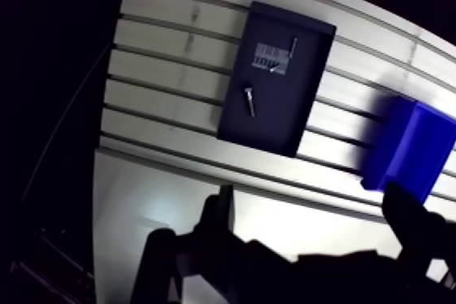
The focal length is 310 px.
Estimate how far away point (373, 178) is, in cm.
47.0
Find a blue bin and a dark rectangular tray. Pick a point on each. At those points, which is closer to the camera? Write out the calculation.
Blue bin: at (405, 161), depth ≈ 51.0 cm
Dark rectangular tray: at (279, 28), depth ≈ 42.6 cm
Comparison: 42.6 < 51.0
Closer: dark rectangular tray
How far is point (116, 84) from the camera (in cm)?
45.6
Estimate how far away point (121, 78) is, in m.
0.46
